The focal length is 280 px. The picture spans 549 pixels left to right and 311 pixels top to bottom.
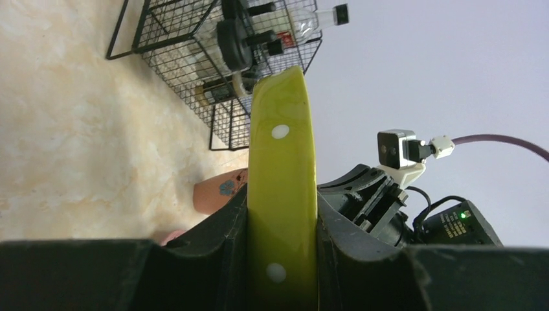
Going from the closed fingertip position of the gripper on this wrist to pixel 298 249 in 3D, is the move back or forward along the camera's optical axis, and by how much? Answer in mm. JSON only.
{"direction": "back", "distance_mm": 53}

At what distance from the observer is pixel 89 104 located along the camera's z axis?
0.293 metres

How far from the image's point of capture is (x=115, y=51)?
0.337 meters

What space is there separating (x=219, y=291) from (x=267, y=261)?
28 mm

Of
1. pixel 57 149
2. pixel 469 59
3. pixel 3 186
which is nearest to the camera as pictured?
pixel 3 186

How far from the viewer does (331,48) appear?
754 millimetres

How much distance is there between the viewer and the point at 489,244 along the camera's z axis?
25.4 centimetres

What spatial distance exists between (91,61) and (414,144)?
360 mm

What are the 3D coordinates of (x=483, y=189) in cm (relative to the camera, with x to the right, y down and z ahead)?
(54.0, 9.0, 73.0)

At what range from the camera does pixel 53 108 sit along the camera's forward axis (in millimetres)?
255

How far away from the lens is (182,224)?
41.6 centimetres

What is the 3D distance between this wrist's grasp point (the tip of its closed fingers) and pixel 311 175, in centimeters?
4.7

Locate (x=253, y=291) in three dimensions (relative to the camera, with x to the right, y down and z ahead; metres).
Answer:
(-0.009, 0.047, 0.095)

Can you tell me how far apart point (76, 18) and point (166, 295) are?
0.357 metres

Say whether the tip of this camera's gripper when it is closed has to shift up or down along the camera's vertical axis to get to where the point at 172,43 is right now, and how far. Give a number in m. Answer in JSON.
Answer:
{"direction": "up", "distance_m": 0.141}

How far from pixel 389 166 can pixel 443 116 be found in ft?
1.656

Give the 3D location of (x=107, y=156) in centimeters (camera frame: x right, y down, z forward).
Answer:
(-18.9, 0.1, 30.6)

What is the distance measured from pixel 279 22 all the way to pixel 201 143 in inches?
9.75

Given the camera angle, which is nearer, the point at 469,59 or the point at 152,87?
the point at 152,87

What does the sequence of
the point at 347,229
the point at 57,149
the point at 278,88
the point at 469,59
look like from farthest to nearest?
the point at 469,59
the point at 57,149
the point at 278,88
the point at 347,229

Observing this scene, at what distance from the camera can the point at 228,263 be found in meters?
0.076

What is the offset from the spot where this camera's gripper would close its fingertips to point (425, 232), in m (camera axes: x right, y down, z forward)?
(0.157, 0.064, 0.149)

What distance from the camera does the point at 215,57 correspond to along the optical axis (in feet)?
1.091

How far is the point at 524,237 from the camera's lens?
0.717 metres

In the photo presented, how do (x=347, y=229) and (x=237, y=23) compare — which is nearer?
(x=347, y=229)

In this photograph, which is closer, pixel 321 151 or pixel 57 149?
pixel 57 149

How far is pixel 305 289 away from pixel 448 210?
261 mm
